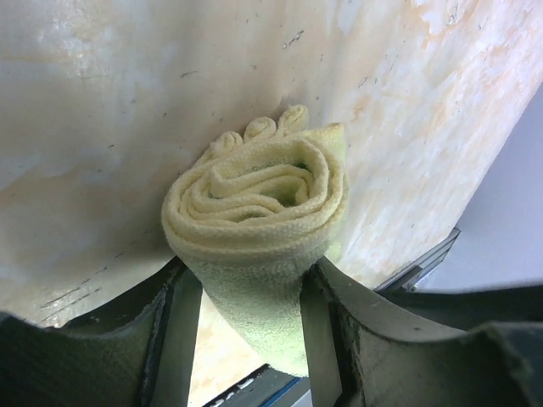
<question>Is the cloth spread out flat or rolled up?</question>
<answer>Rolled up</answer>
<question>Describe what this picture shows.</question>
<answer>A gripper with black fingers is at a rolled pale yellow cloth over a glossy, cream and tan marbled surface.</answer>
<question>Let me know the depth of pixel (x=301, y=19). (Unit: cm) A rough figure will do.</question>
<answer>Close to 13 cm.</answer>
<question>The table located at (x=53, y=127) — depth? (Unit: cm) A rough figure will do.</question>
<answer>Estimated at 9 cm.</answer>
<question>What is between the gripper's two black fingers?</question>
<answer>A pale yellow cloth is between the gripper's fingers.</answer>
